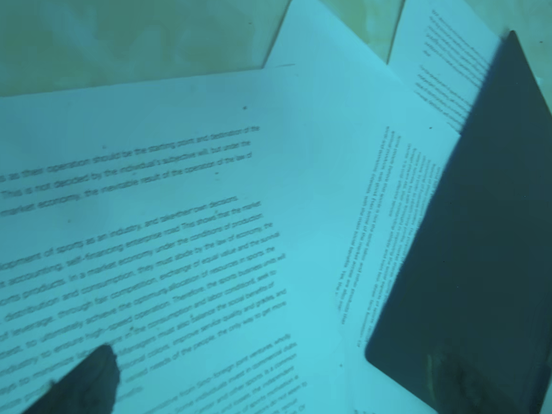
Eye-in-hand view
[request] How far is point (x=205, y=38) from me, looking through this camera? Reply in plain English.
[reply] Measured from the camera, point (x=205, y=38) is 16 centimeters away.
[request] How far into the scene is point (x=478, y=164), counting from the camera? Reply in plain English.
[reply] The distance between the lens and point (x=478, y=164) is 28 centimeters.
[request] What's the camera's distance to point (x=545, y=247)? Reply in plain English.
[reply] Looking through the camera, point (x=545, y=247) is about 36 centimeters away.
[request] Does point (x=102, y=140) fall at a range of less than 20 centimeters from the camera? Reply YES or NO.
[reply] YES
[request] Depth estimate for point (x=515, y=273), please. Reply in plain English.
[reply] Point (x=515, y=273) appears at a camera distance of 33 centimeters.
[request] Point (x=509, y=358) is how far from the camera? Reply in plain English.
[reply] Point (x=509, y=358) lies at roughly 33 centimeters from the camera.
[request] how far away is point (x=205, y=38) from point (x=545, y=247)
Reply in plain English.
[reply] The distance from point (x=545, y=247) to point (x=205, y=38) is 40 centimeters.
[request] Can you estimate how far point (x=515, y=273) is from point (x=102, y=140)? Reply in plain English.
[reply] The straight-line distance between point (x=102, y=140) and point (x=515, y=273) is 37 centimeters.
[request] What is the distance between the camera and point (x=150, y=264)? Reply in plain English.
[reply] In this image, the depth of point (x=150, y=264) is roughly 16 centimeters.
